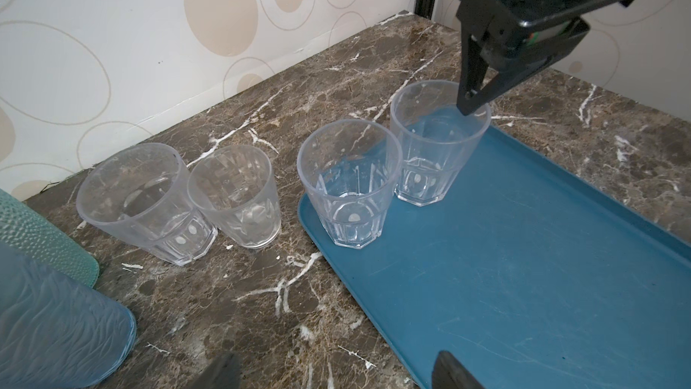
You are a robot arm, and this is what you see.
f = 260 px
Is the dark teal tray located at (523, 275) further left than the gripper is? No
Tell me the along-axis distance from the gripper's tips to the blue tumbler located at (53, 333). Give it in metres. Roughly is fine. About 0.05 m
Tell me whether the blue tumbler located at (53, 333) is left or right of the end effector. Left
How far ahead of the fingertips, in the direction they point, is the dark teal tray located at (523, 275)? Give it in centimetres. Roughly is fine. About 13 cm
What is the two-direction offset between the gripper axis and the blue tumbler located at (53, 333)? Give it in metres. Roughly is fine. Left by 0.18 m; down by 0.05 m
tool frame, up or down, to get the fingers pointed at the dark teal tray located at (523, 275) Down
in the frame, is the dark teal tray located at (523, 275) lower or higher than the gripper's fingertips Higher
